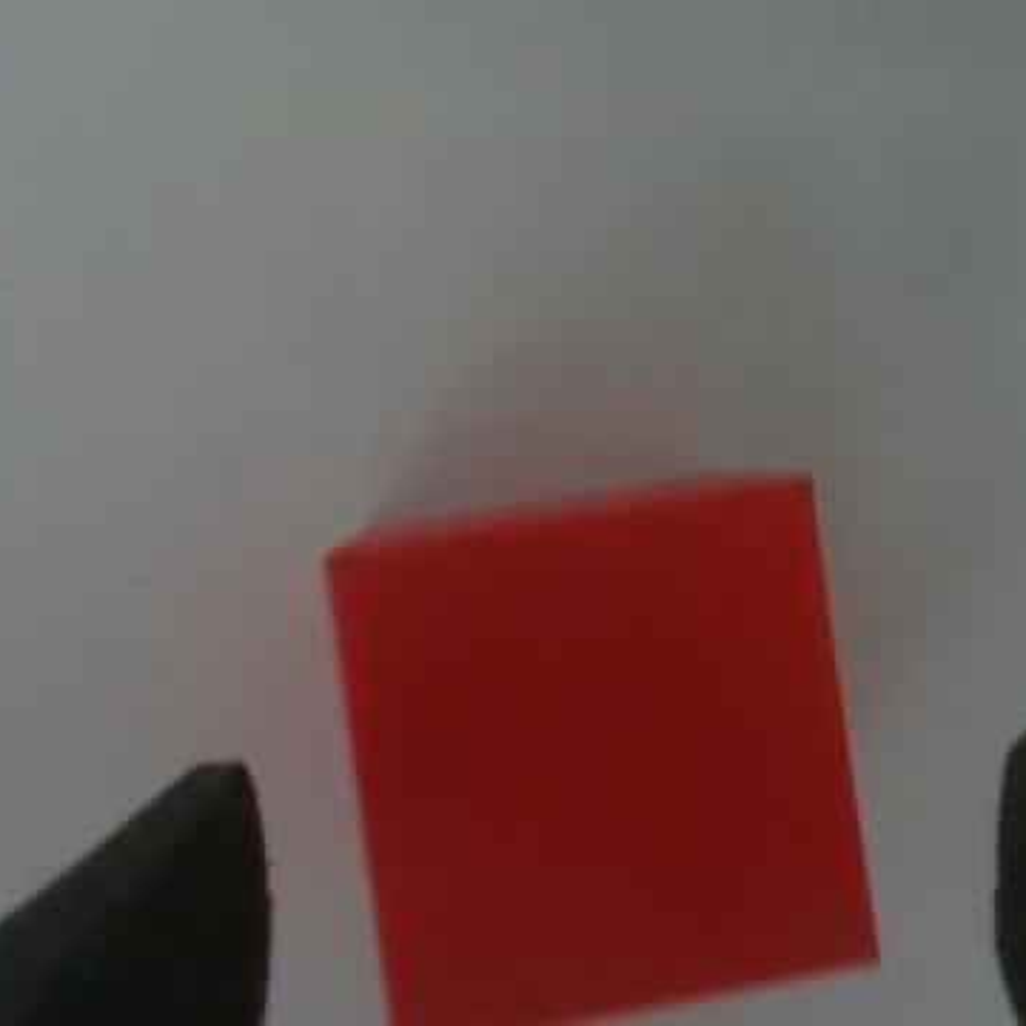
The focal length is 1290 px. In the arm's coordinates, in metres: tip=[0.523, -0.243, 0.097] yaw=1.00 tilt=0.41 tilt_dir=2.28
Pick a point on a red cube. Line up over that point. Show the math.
Red cube: at (605, 745)
Spot straight below the gripper: (629, 784)
Offset right in the picture ~ -0.002 m
Offset up in the picture ~ 0.005 m
Picture right, in the arm's axes = (cos(yaw), sin(yaw)) = (cos(1.00), sin(1.00)) = (0.540, 0.841)
Picture up, in the arm's axes = (-sin(yaw), cos(yaw)) = (-0.841, 0.540)
Move = offset right * picture right + offset up * picture up = -0.002 * (0.540, 0.841) + 0.005 * (-0.841, 0.540) = (-0.005, 0.001) m
Goal = tip + move = (0.523, -0.243) + (-0.005, 0.001) = (0.518, -0.242) m
Distance to move = sqrt((-0.005)**2 + 0.001**2) = 0.005 m
Lined up before moving (within 0.02 m)? 0.005 < 0.02, so yes
